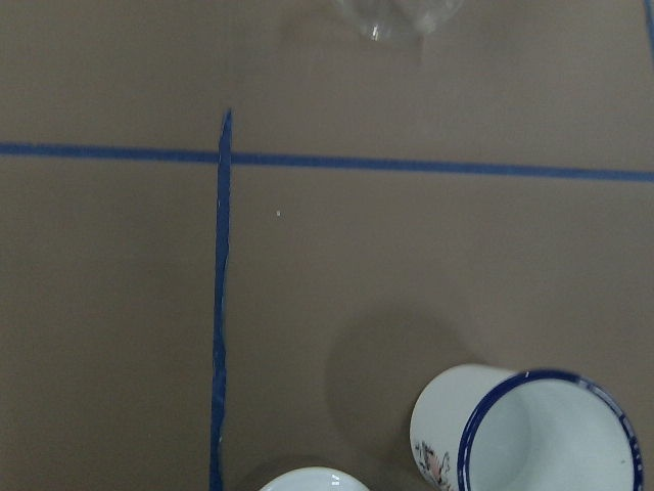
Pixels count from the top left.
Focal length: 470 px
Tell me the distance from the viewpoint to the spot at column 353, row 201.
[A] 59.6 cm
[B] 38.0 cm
[B]
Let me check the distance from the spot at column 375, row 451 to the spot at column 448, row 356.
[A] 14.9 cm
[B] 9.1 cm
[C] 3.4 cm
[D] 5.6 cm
[B]
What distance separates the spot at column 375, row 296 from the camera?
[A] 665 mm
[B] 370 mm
[B]
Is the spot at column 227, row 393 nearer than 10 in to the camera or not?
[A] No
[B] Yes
[A]
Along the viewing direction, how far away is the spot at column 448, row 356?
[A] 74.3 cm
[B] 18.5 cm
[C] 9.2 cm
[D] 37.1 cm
[D]
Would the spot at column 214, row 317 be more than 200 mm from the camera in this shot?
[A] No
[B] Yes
[B]
